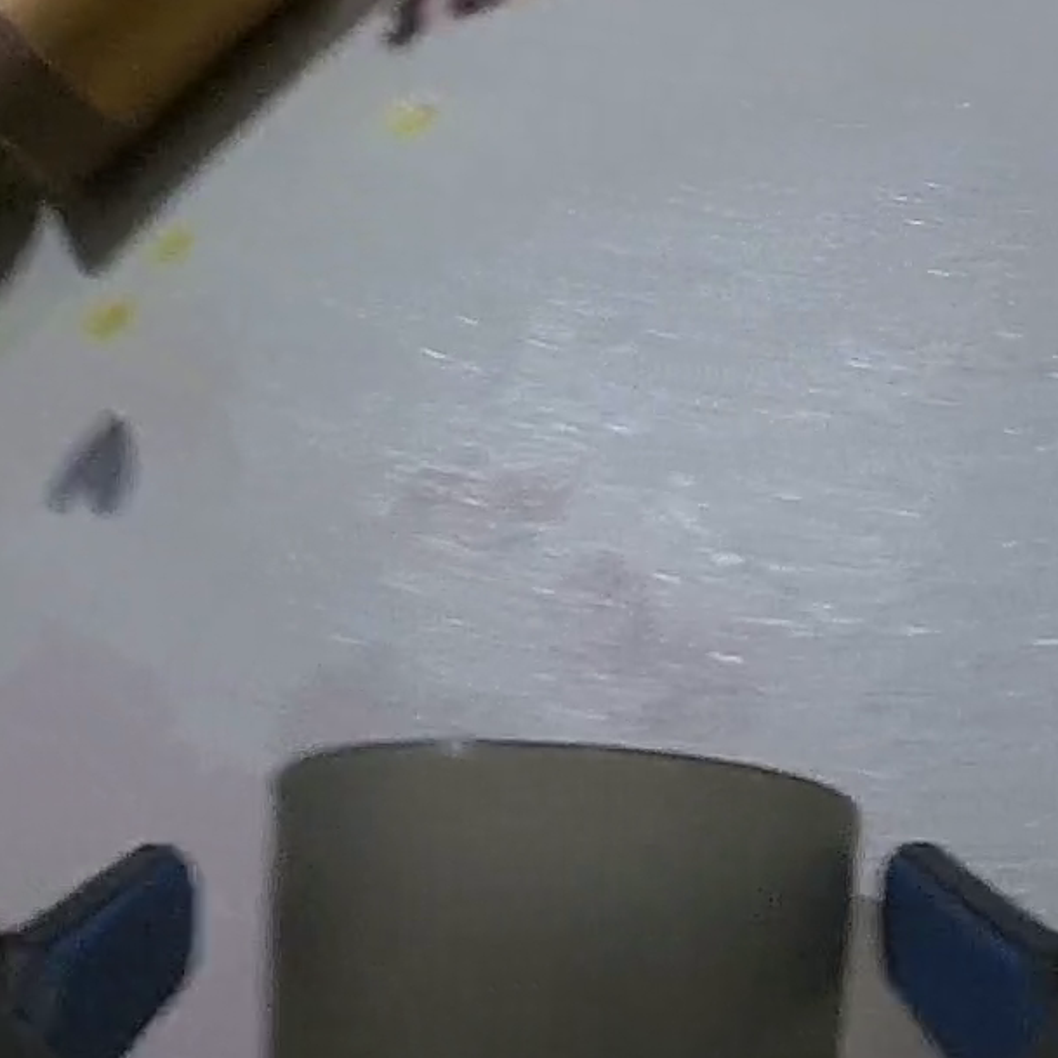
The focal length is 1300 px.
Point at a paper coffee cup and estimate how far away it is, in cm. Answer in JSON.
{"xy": [562, 978], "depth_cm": 11.1}
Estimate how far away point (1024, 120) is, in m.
0.22
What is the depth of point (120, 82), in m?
0.33
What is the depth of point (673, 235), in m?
0.25
